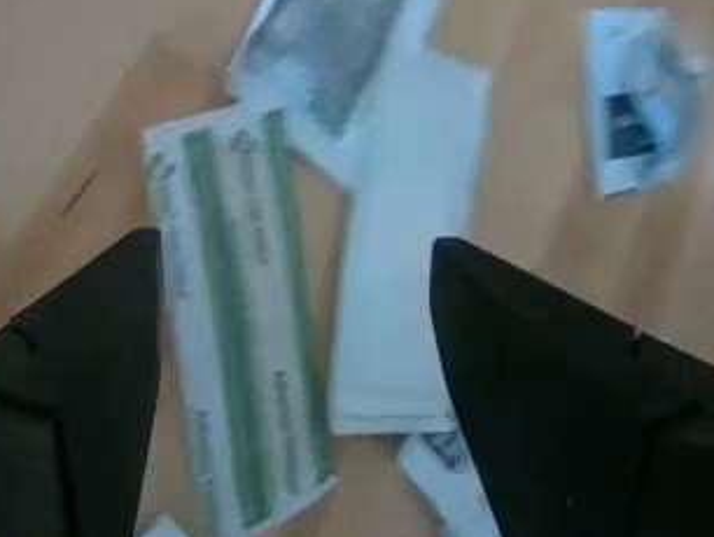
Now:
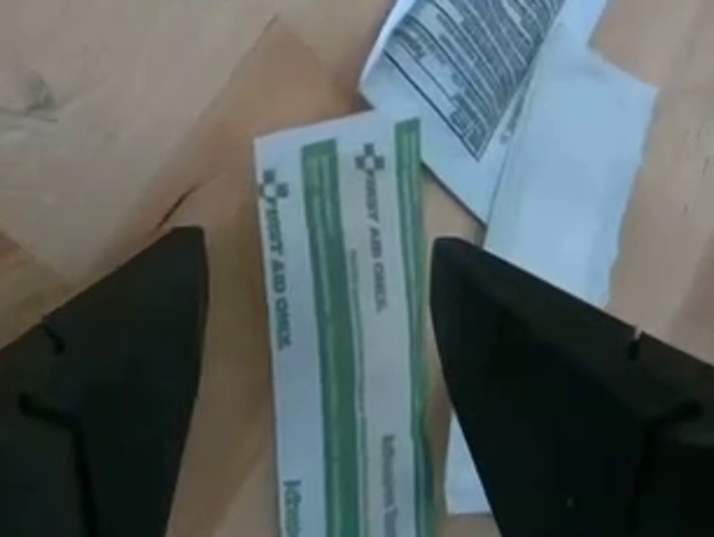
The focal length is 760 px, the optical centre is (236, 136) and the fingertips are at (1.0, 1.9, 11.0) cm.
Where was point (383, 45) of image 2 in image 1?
[244, 51]
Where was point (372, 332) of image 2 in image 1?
[257, 285]
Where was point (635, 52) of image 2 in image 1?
[468, 47]
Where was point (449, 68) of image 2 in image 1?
[304, 67]
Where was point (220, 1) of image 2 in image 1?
[107, 24]
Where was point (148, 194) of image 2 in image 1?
[59, 179]
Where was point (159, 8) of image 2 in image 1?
[58, 32]
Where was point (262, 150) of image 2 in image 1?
[151, 139]
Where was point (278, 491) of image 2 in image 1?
[187, 418]
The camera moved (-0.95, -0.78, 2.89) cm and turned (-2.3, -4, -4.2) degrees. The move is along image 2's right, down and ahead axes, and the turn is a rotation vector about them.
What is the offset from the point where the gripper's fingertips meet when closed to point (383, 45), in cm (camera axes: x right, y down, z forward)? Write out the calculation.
In image 1: (244, 51)
Lens distortion: small
Corrected for the turn = (244, 51) rotated by (2.3, 4, 4.2) degrees = (305, 22)
Disparity in x = 305 - 383 = -78 px
Pixels from centre = 305 - 236 = 69 px
Depth = (focal length · move right - pixels from centre · move ahead) / disparity = (760 · (-0.95) - 69 · 2.89) / (-78) = (-722 - 199.41) / (-78) = -921.41 / (-78) = 11.8 cm
Right of the camera = (x - centre x) · depth / focal length = (383 - 236) · 11.8 / 760 = 2.3 cm
Down from the camera = (y - centre y) · depth / focal length = (45 - 136) · 11.8 / 760 = -1.4 cm
Offset = (right, down, depth) - fingertips = (2.3, -1.4, 11.8) - (1.0, 1.9, 11.0) = (1.3, -3.3, 0.8) cm
Between the fingers? no
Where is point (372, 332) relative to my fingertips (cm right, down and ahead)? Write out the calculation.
In image 1: (257, 285)
Lens distortion: small
Corrected for the turn = (257, 285) rotated by (2.3, 4, 4.2) degrees = (300, 257)
Disparity in y = 257 - 332 = -75 px
Pixels from centre = 257 - 136 = 121 px
Depth = (focal length · move down - pixels from centre · move ahead) / disparity = (760 · (-0.78) - 121 · 2.89) / (-75) = (-592.8 - 349.69) / (-75) = -942.49 / (-75) = 12.6 cm
Right of the camera = (x - centre x) · depth / focal length = (372 - 236) · 12.6 / 760 = 2.3 cm
Down from the camera = (y - centre y) · depth / focal length = (332 - 136) · 12.6 / 760 = 3.2 cm
Offset = (right, down, depth) - fingertips = (2.3, 3.2, 12.6) - (1.0, 1.9, 11.0) = (1.3, 1.3, 1.6) cm
Between the fingers? no
